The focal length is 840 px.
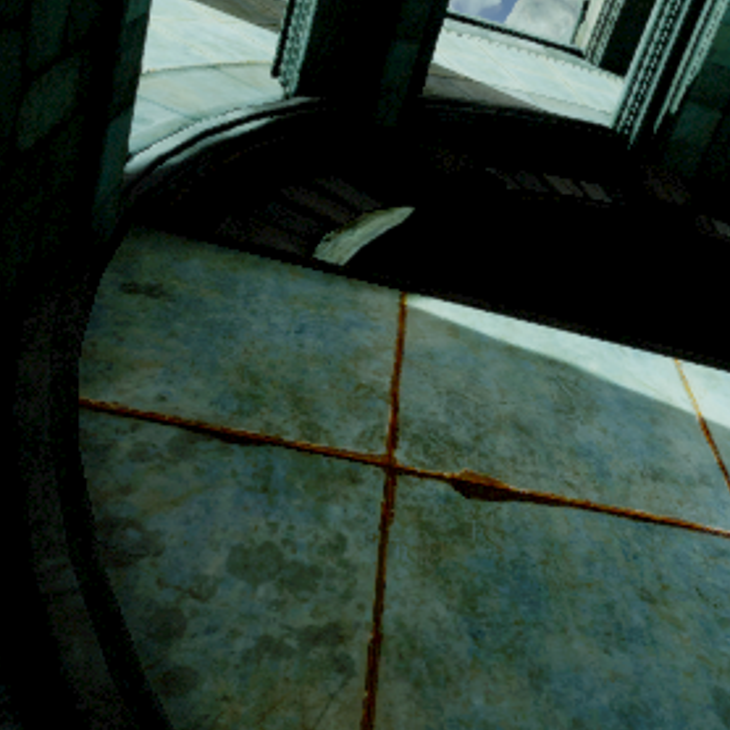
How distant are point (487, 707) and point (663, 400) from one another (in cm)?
215

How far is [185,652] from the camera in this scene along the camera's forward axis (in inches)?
105

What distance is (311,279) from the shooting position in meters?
4.44

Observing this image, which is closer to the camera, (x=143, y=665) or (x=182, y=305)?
(x=143, y=665)

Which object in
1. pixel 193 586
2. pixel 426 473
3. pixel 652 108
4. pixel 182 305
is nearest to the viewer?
pixel 193 586

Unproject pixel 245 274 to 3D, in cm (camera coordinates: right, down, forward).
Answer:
(-56, -47, 434)

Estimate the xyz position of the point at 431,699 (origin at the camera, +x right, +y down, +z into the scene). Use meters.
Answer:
(0.22, 0.96, 2.68)

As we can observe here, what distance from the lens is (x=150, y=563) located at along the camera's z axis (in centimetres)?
287

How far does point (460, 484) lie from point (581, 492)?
54cm

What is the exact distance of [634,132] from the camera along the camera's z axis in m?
7.93

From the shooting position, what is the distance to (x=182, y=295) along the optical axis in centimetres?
407

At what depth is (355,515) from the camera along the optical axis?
3198 millimetres

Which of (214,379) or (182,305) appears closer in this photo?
(214,379)

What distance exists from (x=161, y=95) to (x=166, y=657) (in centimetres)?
417

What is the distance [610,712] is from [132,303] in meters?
2.53

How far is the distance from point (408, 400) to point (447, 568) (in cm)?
91

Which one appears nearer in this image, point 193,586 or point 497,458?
point 193,586

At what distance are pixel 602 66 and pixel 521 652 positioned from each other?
31.7ft

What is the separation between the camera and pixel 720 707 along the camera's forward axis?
2.84 m

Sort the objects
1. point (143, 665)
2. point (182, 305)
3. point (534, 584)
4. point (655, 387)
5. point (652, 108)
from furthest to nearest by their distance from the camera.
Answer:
point (652, 108) > point (655, 387) > point (182, 305) > point (534, 584) > point (143, 665)

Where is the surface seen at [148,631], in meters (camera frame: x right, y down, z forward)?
(-0.57, 0.72, 2.69)

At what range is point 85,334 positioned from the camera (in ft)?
12.1

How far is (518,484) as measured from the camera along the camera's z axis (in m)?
3.52
